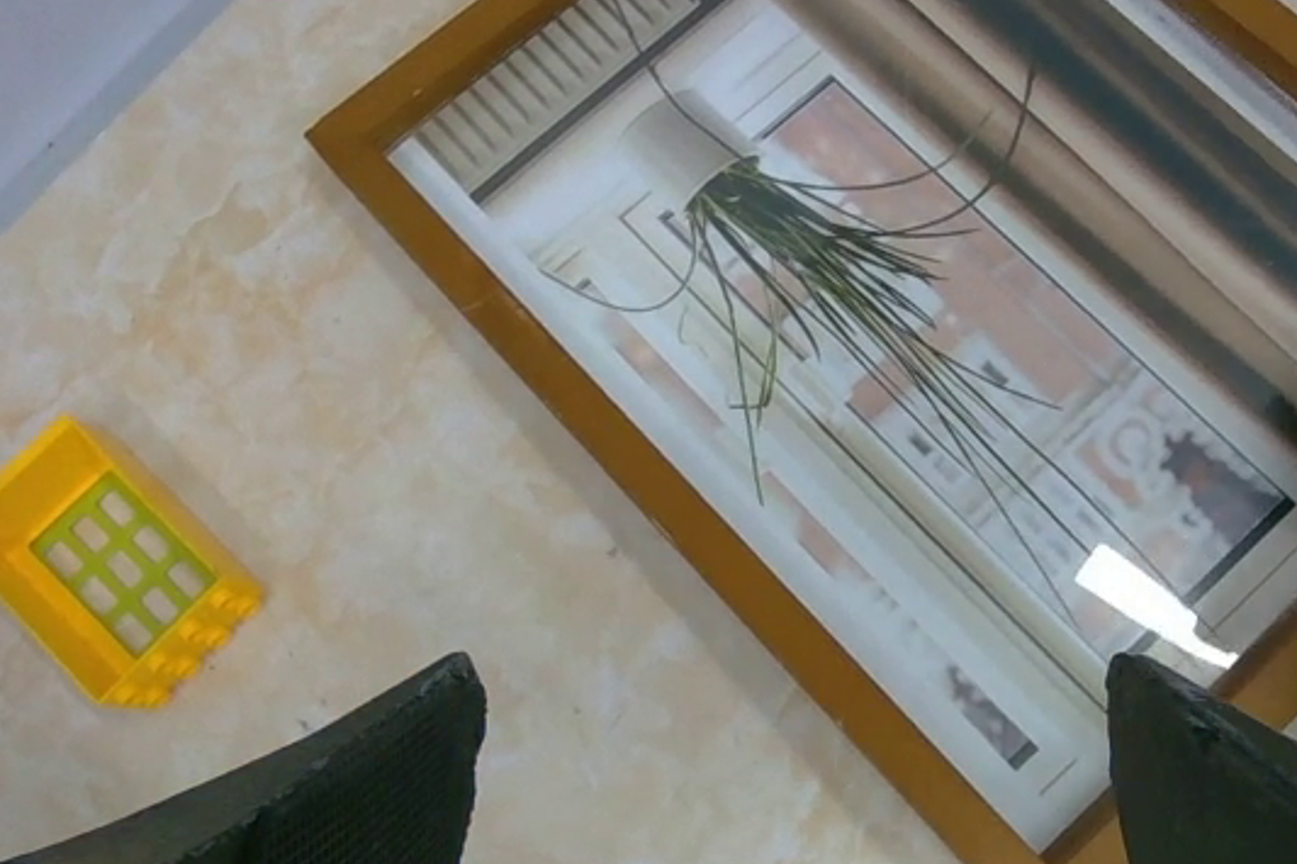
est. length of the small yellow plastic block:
0.10m
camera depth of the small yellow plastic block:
0.42m
